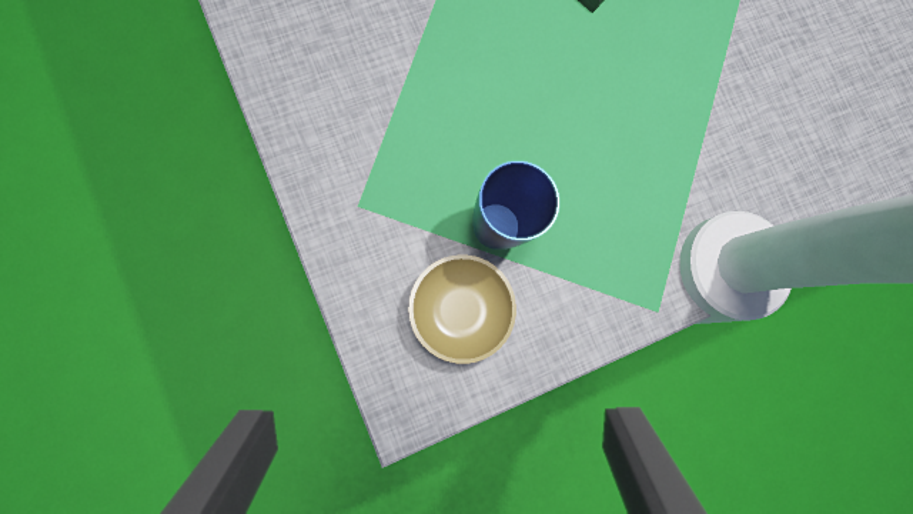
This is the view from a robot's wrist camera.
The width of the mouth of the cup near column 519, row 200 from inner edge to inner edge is 5.2 centimeters.
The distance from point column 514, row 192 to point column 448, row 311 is 10.5 centimeters.
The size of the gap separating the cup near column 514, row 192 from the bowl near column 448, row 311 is 1.1 centimeters.
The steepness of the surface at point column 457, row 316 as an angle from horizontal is 0 deg.
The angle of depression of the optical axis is 79 deg.
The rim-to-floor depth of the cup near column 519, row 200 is 8.3 centimeters.
